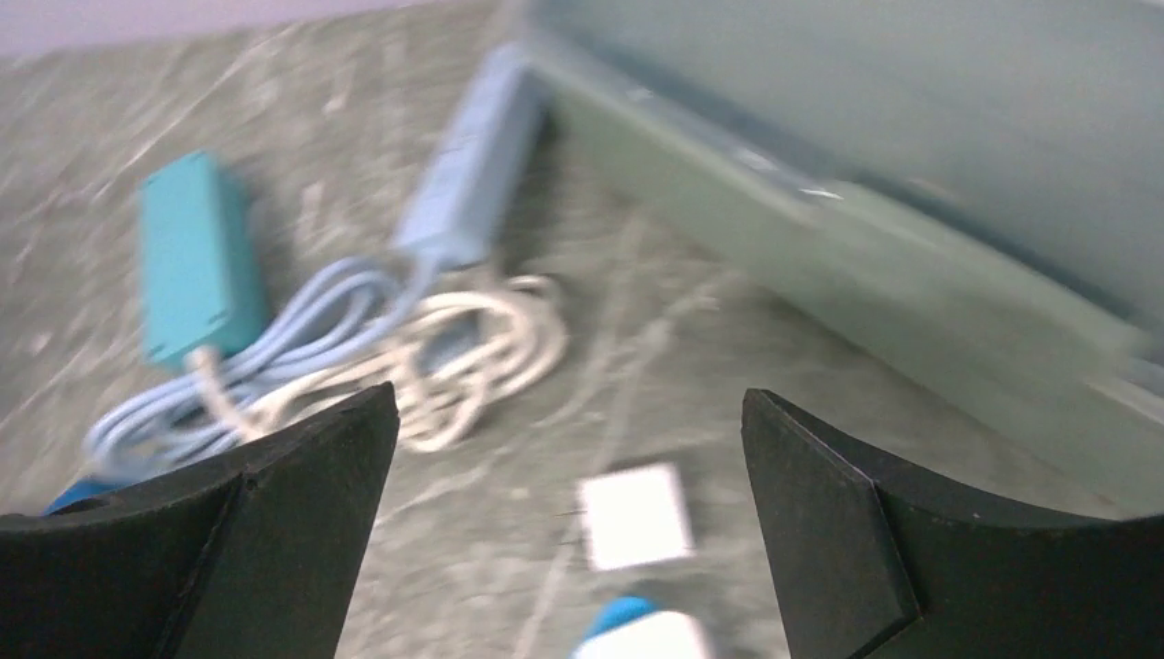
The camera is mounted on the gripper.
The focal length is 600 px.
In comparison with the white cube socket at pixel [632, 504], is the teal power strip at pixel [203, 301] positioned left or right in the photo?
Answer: left
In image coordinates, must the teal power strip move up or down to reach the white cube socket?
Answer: down
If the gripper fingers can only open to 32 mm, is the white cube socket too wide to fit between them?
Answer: yes
